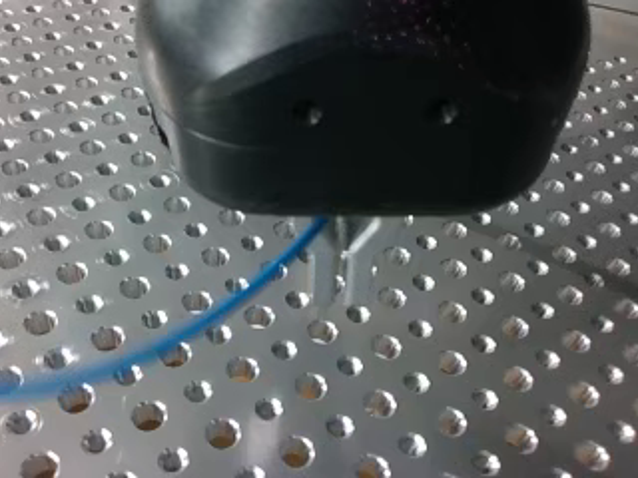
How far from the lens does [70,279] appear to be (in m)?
0.190

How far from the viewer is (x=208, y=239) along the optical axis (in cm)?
20.5

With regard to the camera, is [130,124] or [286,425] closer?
[286,425]

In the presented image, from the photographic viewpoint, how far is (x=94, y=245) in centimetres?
19.5

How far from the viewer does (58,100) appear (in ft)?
0.803

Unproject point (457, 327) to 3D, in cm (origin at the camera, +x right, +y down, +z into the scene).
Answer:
(4.4, 2.8, 19.6)

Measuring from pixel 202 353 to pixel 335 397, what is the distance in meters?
0.041

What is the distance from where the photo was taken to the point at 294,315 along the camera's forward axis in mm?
189

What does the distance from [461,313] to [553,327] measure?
30 millimetres

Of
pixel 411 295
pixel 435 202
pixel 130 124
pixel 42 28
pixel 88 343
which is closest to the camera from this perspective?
pixel 435 202

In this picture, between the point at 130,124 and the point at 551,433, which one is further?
the point at 130,124

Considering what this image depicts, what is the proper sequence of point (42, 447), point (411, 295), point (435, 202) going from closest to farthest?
point (435, 202) < point (42, 447) < point (411, 295)

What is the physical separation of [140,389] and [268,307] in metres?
0.046

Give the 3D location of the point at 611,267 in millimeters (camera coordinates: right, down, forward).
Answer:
(108, 11, 230)

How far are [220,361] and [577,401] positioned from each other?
0.107 m

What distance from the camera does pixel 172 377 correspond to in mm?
168

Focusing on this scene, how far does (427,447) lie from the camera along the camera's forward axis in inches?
6.54

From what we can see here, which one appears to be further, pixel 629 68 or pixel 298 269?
pixel 629 68

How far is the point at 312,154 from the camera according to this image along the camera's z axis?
0.276 feet

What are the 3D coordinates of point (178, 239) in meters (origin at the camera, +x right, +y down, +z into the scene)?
(-0.047, 0.000, 0.203)

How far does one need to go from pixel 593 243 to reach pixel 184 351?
0.158m

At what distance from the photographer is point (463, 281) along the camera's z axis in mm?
210
